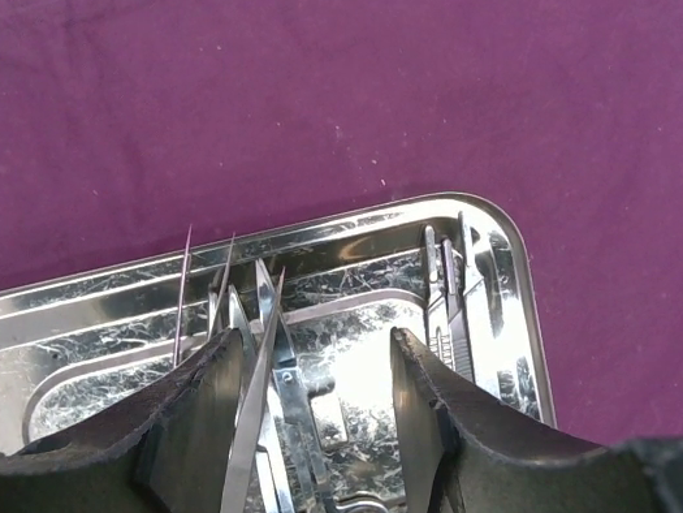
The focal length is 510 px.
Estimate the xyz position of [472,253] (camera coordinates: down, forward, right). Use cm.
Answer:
(-0.1, 21.2, 5.5)

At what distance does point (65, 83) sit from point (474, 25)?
0.16 meters

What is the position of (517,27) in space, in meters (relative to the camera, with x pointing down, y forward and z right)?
(-0.095, 0.209, 0.073)

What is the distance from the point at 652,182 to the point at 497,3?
0.344 feet

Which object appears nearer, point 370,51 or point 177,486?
point 177,486

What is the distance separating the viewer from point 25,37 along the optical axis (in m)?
0.18

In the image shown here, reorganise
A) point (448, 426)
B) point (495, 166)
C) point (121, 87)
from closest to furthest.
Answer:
1. point (448, 426)
2. point (121, 87)
3. point (495, 166)

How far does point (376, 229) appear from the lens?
20.7cm

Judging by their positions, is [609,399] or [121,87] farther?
[609,399]

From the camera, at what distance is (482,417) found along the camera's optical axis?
0.271 feet

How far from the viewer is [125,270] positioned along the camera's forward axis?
0.638 feet

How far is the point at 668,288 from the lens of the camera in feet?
0.75

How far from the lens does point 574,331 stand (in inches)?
8.86

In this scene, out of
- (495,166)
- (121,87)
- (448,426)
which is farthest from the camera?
(495,166)

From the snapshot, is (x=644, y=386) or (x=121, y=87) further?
(x=644, y=386)

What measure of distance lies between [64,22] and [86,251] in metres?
0.09

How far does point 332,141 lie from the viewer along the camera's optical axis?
203mm

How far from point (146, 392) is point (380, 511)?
15.7 cm

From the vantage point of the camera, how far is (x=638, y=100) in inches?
8.61

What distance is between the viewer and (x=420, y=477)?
0.317ft

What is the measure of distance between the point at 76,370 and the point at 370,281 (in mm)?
121

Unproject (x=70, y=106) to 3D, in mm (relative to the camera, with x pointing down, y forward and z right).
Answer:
(-56, 189, -102)

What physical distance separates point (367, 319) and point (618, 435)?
0.13m
